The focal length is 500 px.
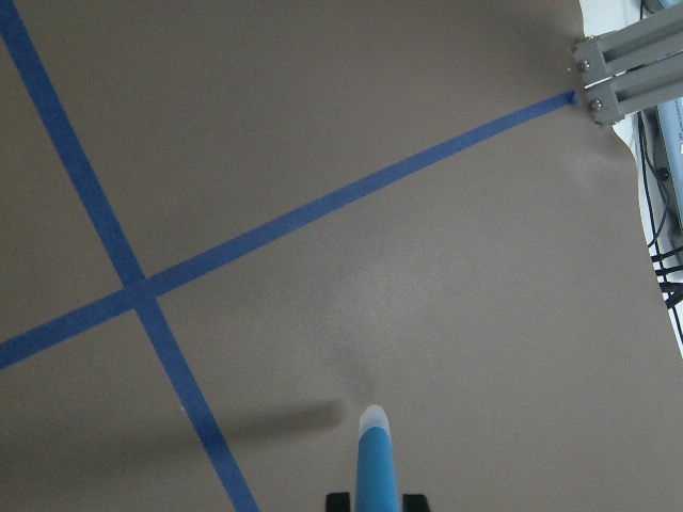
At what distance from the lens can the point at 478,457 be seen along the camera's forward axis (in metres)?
0.325

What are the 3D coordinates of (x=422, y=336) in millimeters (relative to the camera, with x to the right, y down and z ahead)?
(50, 49, 308)

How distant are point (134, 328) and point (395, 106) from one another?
200mm

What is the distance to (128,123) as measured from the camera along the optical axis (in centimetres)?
23.0

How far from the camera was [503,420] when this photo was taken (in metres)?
0.339

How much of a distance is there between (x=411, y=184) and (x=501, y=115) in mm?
102

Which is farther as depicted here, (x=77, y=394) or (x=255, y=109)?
(x=255, y=109)

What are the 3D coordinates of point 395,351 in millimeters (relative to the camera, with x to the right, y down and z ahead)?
(32, 56, 298)

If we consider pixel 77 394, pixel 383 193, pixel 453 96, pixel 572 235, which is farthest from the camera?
pixel 572 235

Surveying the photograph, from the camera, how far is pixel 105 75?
0.744 feet

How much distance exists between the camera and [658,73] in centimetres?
35.9

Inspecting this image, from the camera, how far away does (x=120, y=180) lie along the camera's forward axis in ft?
0.743

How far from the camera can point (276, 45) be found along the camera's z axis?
0.272m

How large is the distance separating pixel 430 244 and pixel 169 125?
6.68 inches

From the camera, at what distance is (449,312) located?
32.1cm

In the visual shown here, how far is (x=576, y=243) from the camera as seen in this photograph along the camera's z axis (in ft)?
1.288

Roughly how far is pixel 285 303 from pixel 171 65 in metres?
0.132

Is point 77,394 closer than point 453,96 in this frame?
Yes

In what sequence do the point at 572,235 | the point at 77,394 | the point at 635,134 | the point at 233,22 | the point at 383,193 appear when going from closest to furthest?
1. the point at 77,394
2. the point at 233,22
3. the point at 383,193
4. the point at 572,235
5. the point at 635,134

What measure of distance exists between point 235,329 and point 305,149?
105 millimetres

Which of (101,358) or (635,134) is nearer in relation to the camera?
(101,358)

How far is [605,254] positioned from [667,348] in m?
0.121

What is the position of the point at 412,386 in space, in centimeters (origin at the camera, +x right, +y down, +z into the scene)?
(4.3, 7.8, 30.2)
